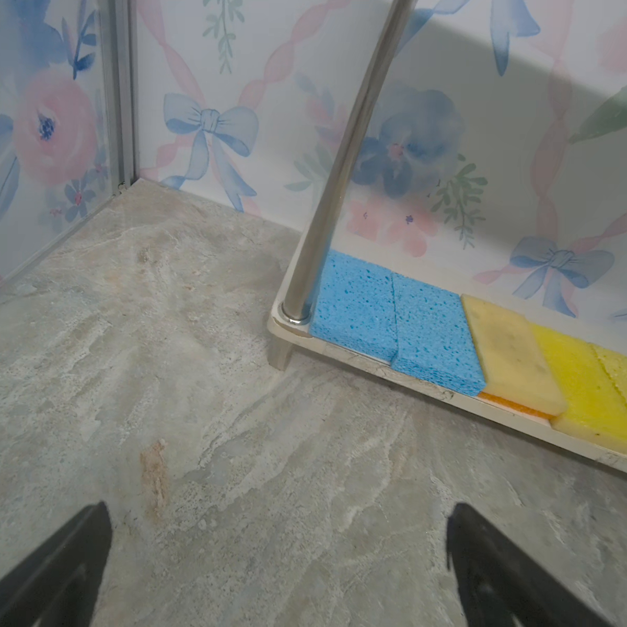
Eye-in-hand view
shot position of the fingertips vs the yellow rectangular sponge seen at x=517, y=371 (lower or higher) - lower
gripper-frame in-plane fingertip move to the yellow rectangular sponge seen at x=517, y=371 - 21.2 centimeters to the right, 8.5 centimeters down
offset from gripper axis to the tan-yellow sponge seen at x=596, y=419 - 26.8 centimeters to the right, 10.9 centimeters down
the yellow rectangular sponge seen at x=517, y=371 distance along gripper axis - 19.1 centimeters
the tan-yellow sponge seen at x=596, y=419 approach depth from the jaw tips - 16.1 centimeters
